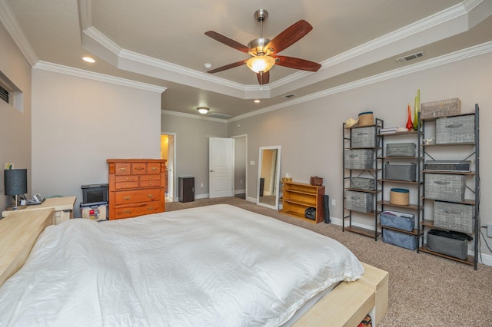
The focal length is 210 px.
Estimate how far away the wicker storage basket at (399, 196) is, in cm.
310.0
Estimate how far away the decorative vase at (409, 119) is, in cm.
298.1
